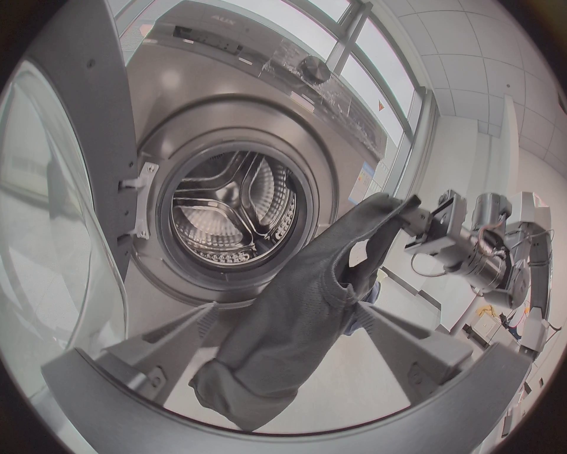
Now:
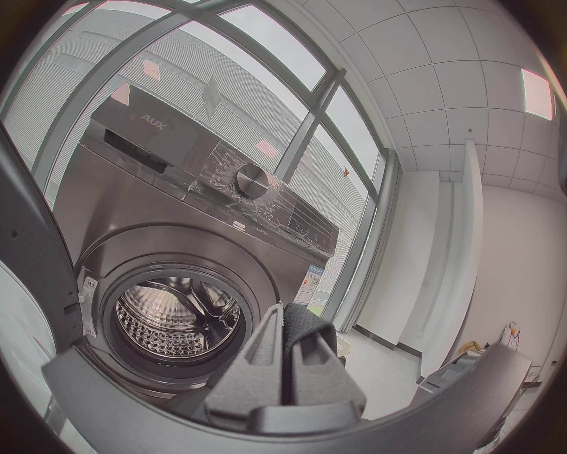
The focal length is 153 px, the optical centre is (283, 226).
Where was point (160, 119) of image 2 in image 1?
[229, 18]
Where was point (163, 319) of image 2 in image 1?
[211, 239]
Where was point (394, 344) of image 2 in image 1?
[417, 290]
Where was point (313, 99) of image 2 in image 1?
[341, 30]
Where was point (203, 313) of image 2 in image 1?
[250, 231]
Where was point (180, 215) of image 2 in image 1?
[254, 90]
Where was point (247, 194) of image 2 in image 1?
[315, 76]
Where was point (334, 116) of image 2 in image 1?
[364, 48]
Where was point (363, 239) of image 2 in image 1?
[396, 180]
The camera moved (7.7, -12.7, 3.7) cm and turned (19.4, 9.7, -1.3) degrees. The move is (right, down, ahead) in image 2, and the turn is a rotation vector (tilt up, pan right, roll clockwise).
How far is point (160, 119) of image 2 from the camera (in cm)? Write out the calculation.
Same point in image 1: (229, 18)
Lens distortion: too large to triangulate
Estimated depth ≈ 15.9 cm
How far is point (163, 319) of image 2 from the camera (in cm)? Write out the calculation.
Same point in image 1: (211, 239)
Lens distortion: too large to triangulate
Estimated depth ≈ 41.9 cm
